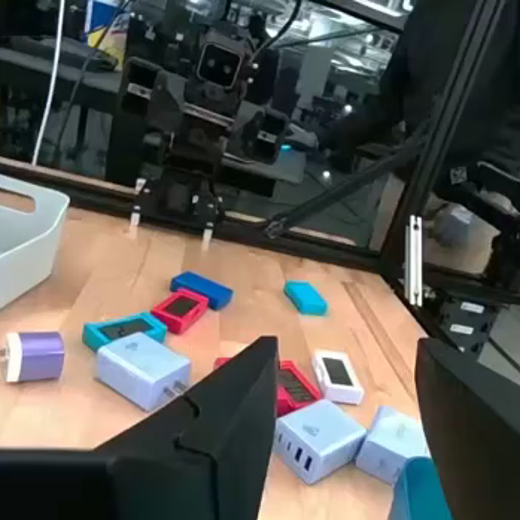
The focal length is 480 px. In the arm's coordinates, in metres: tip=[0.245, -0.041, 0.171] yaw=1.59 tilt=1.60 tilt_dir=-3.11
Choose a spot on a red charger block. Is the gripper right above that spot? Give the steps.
Red charger block: at (179, 312)
Spot straight below the gripper: below the image
Error right in the image ~ -0.085 m
Error up in the image ~ 0.341 m
Image right, in the arm's axes = (cos(yaw), sin(yaw)) = (cos(1.59), sin(1.59)) = (-0.019, 1.000)
Image up, in the arm's axes = (-sin(yaw), cos(yaw)) = (-1.000, -0.019)
Move = error right * image right + error up * image up = -0.085 * (-0.019, 1.000) + 0.341 * (-1.000, -0.019) = (-0.339, -0.091) m
New position = tip + move = (0.245, -0.041) + (-0.339, -0.091) = (-0.094, -0.132) m
Length of the move = sqrt((-0.339)**2 + (-0.091)**2) = 0.351 m
Lined up (within 0.02 m)? 0.351 >= 0.02, so no
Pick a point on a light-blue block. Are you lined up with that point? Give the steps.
Light-blue block: at (394, 444)
Spot straight below the gripper: below the image
Error right in the image ~ 0.108 m
Error up in the image ~ 0.200 m
Image right, in the arm's axes = (cos(yaw), sin(yaw)) = (cos(1.59), sin(1.59)) = (-0.019, 1.000)
Image up, in the arm's axes = (-sin(yaw), cos(yaw)) = (-1.000, -0.019)
Move = error right * image right + error up * image up = 0.108 * (-0.019, 1.000) + 0.200 * (-1.000, -0.019) = (-0.202, 0.104) m
New position = tip + move = (0.245, -0.041) + (-0.202, 0.104) = (0.043, 0.063) m
Length of the move = sqrt((-0.202)**2 + 0.104**2) = 0.227 m
Lined up (within 0.02 m)? 0.227 >= 0.02, so no
